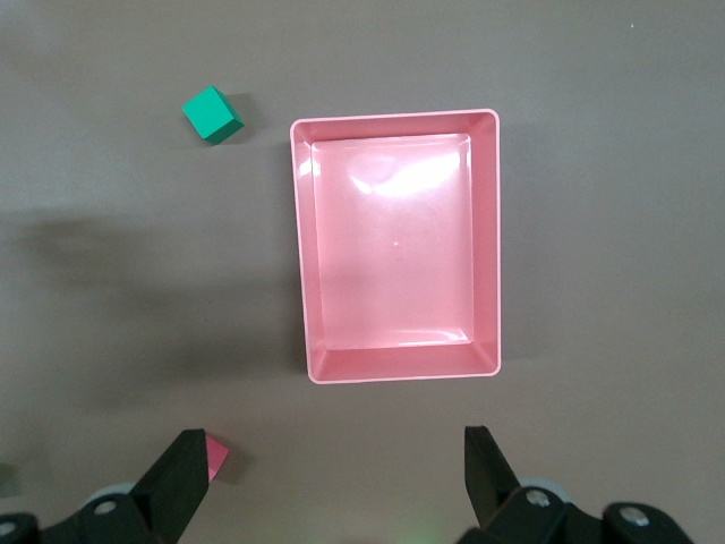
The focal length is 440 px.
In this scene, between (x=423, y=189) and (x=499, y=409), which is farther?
(x=499, y=409)

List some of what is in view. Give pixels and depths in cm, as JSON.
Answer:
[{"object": "pink tray", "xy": [486, 249], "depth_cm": 56.8}]

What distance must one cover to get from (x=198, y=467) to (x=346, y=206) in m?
0.502

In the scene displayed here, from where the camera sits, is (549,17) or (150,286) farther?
(150,286)

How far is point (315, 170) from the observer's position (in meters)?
0.611

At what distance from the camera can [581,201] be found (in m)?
0.611

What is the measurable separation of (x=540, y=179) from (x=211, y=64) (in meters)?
0.479

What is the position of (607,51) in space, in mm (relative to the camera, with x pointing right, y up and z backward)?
(324, 297, -580)

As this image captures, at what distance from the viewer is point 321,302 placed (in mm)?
638

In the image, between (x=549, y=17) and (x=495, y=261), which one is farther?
(x=549, y=17)

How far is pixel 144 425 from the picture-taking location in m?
0.675

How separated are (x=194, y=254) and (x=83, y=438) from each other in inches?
13.73

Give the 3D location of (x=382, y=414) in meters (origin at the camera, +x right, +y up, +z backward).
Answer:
(0.026, -0.213, -0.665)

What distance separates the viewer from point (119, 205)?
0.622 m

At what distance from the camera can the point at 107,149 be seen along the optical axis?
61.0cm

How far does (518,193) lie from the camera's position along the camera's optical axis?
0.611 m

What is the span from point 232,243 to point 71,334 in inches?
11.29

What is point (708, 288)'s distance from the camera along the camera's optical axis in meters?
0.627
